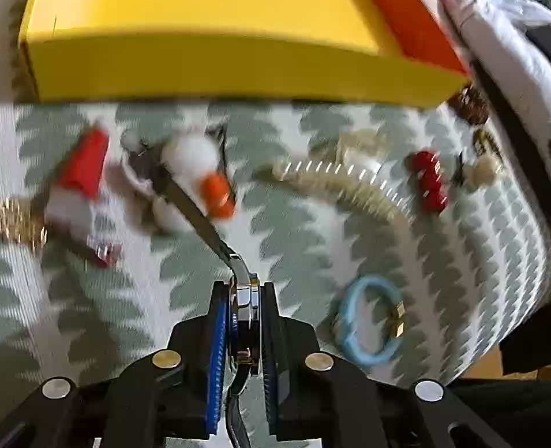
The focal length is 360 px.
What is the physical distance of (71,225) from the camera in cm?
15.0

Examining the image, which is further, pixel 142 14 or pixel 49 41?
pixel 142 14

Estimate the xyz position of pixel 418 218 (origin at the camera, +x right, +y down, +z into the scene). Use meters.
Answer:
(0.119, -0.003, 0.280)

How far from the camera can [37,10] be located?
0.424ft

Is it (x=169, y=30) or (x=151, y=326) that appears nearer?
(x=169, y=30)

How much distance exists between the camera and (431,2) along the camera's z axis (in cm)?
41.5

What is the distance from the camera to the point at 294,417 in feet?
0.21

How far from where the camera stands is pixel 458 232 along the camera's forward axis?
11.82 inches

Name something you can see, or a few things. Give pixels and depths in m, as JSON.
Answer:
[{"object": "watch", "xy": [244, 310], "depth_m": 0.105}]

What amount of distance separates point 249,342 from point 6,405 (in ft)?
0.45

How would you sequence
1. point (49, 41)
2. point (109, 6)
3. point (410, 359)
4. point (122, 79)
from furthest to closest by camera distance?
point (410, 359), point (109, 6), point (122, 79), point (49, 41)

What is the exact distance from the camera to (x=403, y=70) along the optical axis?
9.09 inches

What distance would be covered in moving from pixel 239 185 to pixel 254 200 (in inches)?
0.54

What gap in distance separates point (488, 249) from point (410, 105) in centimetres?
16.4

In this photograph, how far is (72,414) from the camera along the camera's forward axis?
0.179ft

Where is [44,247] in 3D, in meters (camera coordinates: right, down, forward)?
(-0.120, 0.014, 0.158)

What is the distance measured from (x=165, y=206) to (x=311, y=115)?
0.443ft

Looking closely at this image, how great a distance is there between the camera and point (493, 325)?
0.32m
